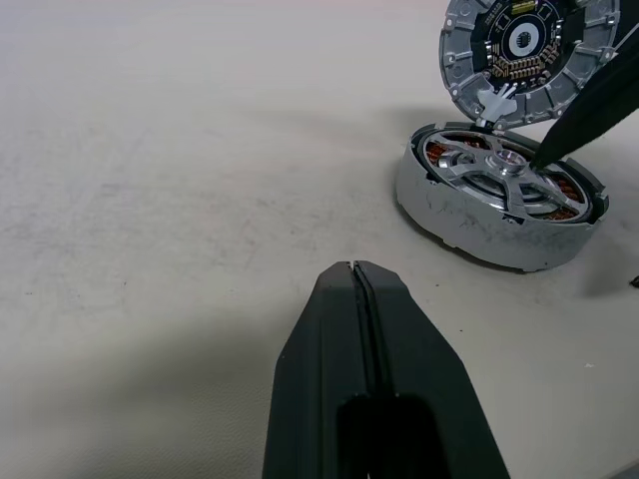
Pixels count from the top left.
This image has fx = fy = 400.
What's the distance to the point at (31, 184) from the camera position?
I'd say 168 millimeters.

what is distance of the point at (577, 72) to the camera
172 millimeters from the camera.

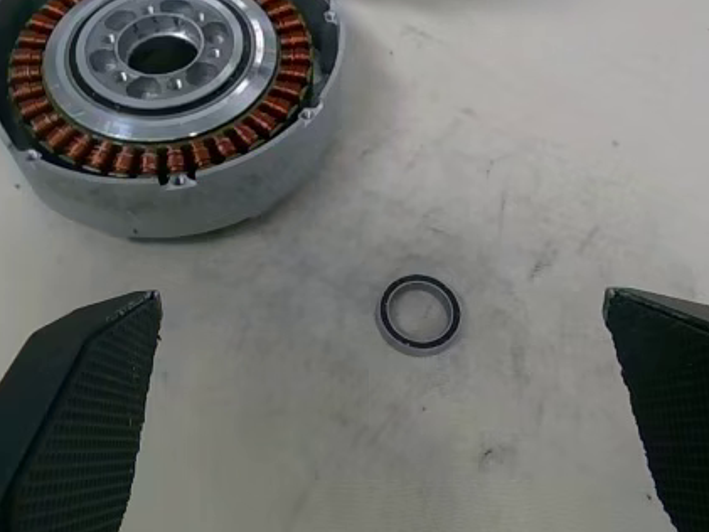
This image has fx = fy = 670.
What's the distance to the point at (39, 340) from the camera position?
I'd say 78 millimeters.

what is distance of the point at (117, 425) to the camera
84 millimeters from the camera.

